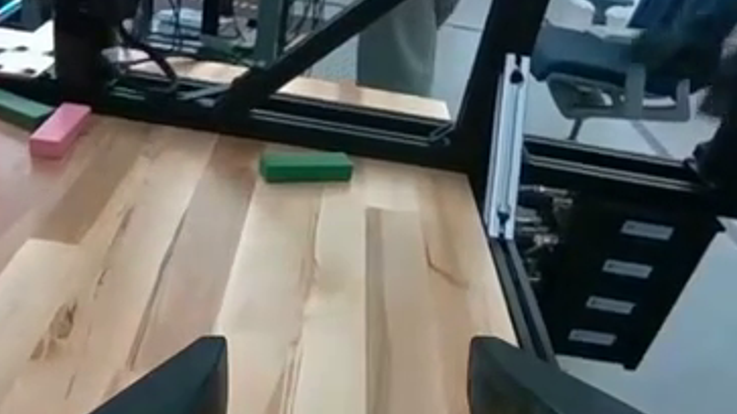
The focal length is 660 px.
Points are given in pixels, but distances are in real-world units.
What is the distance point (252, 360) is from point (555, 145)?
1.375ft

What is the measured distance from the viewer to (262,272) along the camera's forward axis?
42.3 cm

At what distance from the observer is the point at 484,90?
1.877ft

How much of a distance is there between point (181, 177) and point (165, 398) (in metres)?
0.455

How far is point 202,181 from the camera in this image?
1.677 ft

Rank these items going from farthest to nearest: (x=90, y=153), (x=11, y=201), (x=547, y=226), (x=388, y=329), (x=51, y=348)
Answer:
(x=547, y=226)
(x=90, y=153)
(x=11, y=201)
(x=388, y=329)
(x=51, y=348)

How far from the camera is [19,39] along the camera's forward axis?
0.648 m

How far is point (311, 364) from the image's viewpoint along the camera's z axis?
14.18 inches

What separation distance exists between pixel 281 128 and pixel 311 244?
0.537 feet

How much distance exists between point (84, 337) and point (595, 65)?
7.233 ft

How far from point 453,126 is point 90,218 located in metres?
0.321

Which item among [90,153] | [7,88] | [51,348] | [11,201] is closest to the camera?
[51,348]

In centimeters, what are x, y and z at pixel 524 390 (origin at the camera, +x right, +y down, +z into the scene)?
(2.0, 2.4, 8.6)

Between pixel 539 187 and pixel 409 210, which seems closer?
pixel 409 210

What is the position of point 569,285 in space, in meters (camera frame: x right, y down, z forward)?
(0.192, 0.077, 0.657)

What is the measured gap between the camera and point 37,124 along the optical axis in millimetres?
527

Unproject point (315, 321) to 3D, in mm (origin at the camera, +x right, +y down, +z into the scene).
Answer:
(-33, 69, 393)

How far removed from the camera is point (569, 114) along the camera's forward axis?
2410 millimetres

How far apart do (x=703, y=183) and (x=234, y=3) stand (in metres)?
2.003

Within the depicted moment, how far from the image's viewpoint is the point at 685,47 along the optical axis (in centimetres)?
213.2

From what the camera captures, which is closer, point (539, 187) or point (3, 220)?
point (3, 220)

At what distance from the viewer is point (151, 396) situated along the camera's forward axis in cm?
7.7
